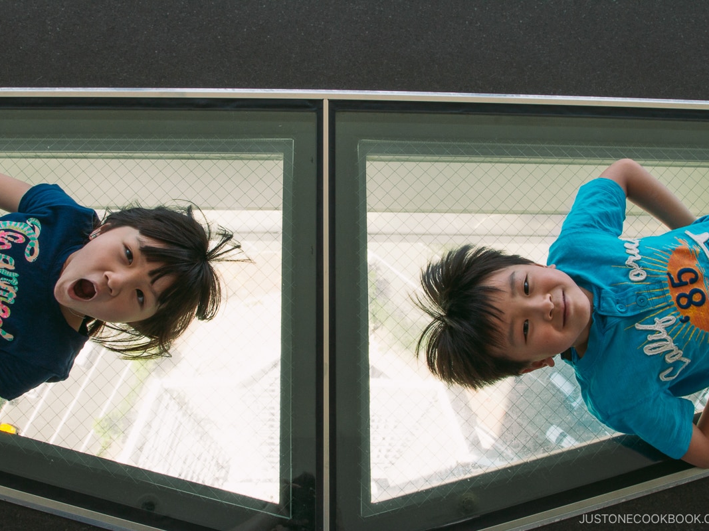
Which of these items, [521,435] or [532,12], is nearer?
[521,435]

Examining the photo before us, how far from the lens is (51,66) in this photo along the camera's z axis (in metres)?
0.91

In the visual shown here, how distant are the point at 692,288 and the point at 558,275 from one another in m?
0.19

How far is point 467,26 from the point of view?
96 centimetres

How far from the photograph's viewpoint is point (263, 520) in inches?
25.5

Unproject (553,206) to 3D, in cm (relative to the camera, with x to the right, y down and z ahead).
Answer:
(30, -9, 79)

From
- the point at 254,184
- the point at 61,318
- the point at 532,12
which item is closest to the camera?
the point at 61,318

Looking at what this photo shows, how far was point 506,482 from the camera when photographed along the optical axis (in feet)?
2.24

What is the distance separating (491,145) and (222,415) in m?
0.55

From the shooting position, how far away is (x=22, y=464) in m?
0.65

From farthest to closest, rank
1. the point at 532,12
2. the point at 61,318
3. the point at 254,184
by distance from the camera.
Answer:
the point at 532,12
the point at 254,184
the point at 61,318

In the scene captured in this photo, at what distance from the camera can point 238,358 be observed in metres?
0.70

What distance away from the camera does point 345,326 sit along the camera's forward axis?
69cm

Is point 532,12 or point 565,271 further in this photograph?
point 532,12

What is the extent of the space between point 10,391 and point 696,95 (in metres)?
1.22

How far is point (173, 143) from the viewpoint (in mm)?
751

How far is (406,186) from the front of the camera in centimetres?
77

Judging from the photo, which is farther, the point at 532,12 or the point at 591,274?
the point at 532,12

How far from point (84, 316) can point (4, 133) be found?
1.07 feet

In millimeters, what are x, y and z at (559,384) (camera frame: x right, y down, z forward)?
(296, 172, 748)

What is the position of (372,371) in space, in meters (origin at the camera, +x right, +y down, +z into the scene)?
(0.02, 0.14, 0.69)

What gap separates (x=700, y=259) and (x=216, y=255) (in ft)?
2.05

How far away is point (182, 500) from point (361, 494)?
0.23 m
